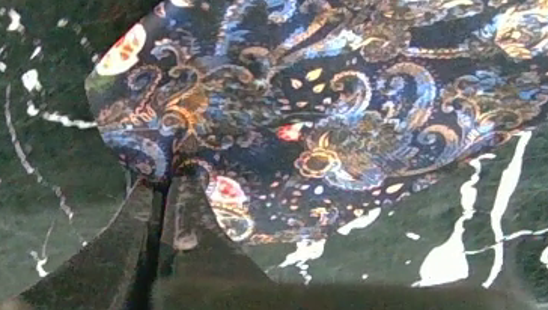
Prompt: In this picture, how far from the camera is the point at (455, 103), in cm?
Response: Approximately 14.0 centimetres.

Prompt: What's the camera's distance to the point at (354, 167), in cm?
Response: Approximately 14.8 centimetres.

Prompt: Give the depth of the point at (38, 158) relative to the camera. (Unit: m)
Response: Approximately 0.138 metres.

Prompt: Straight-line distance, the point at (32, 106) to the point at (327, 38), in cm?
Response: Approximately 6.1 centimetres.

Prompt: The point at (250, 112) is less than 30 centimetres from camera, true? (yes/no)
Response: Yes.

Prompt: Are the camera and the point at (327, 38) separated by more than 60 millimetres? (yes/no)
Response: Yes.

